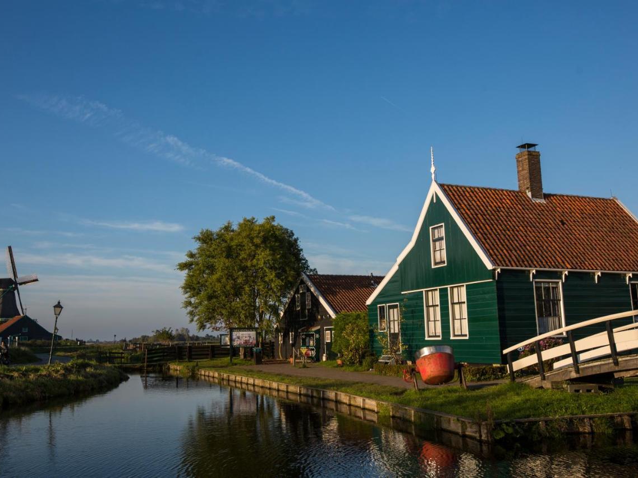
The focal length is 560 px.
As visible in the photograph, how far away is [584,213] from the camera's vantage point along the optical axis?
2480cm

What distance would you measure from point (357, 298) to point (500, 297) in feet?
60.6

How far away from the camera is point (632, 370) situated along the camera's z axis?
12.9 m

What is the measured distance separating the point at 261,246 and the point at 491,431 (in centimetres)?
3045

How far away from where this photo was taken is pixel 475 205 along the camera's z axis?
2279 centimetres

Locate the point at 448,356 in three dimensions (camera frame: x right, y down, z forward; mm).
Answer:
(3631, 3289, 15700)

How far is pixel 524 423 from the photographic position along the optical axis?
12092 mm

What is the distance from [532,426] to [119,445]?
963 centimetres

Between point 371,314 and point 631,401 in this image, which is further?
point 371,314

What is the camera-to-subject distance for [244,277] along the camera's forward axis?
40835 millimetres

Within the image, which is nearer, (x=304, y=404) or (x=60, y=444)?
(x=60, y=444)

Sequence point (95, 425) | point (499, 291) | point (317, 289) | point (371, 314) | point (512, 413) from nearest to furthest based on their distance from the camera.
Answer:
point (512, 413), point (95, 425), point (499, 291), point (371, 314), point (317, 289)

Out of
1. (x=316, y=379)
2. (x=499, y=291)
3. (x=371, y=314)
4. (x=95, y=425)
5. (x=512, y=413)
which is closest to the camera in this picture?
(x=512, y=413)

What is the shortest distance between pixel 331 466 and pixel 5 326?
82255mm

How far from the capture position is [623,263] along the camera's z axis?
22.3 meters

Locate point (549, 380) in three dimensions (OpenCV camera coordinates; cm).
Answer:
(604, 373, 1471)

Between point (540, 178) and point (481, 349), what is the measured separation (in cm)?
911

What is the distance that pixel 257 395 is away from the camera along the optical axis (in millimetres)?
23542

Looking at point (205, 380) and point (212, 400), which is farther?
point (205, 380)

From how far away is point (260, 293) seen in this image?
138 feet

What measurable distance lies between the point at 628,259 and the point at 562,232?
2.83 metres

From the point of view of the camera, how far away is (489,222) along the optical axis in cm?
2203

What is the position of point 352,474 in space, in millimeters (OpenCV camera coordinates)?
(609, 4354, 10321)
